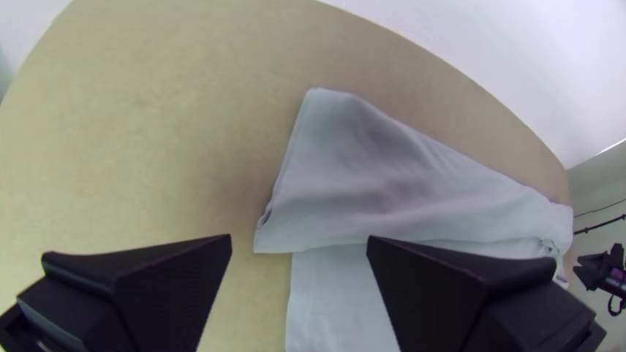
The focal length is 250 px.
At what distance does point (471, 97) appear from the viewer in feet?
1.005

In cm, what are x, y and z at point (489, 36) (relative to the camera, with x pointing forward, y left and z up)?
(25.8, -26.1, 20.3)

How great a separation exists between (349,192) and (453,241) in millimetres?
118

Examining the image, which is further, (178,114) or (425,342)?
(178,114)

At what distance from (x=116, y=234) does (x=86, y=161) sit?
56 mm

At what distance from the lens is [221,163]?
0.156 meters

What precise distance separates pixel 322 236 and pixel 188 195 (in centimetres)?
8.8

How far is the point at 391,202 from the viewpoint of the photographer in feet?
0.602

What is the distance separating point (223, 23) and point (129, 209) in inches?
6.97

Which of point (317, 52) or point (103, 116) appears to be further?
point (317, 52)

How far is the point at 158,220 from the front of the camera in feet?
0.429

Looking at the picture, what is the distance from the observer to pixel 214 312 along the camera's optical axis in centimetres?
12.7

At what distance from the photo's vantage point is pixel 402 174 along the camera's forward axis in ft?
0.656

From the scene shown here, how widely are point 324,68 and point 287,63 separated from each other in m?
0.034

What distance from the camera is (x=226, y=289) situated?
5.27 inches

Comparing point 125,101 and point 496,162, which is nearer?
point 125,101

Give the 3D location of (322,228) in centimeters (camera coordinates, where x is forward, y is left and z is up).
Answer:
(16.0, -0.6, -3.3)

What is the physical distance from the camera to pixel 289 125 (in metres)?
0.181

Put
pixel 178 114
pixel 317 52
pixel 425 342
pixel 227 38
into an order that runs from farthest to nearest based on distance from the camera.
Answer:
pixel 317 52 > pixel 227 38 > pixel 178 114 > pixel 425 342

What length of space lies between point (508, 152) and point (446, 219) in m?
0.236

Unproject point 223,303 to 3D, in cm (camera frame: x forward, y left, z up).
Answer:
(13.1, 5.3, -7.7)

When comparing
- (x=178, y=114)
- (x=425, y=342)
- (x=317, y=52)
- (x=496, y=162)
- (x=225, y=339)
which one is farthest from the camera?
(x=496, y=162)

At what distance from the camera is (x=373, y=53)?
245 mm
